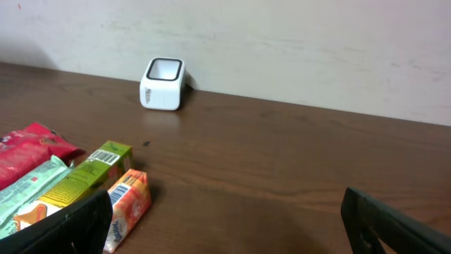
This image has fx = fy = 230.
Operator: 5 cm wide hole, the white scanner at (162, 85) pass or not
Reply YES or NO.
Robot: NO
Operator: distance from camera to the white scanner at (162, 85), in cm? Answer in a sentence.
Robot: Relative to the camera, the white scanner at (162, 85) sits at a depth of 48.5 cm.
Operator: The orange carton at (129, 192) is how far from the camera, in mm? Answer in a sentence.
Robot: The orange carton at (129, 192) sits 239 mm from the camera.
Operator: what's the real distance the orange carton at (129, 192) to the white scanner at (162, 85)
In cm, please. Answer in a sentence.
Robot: The straight-line distance between the orange carton at (129, 192) and the white scanner at (162, 85) is 29.3 cm.
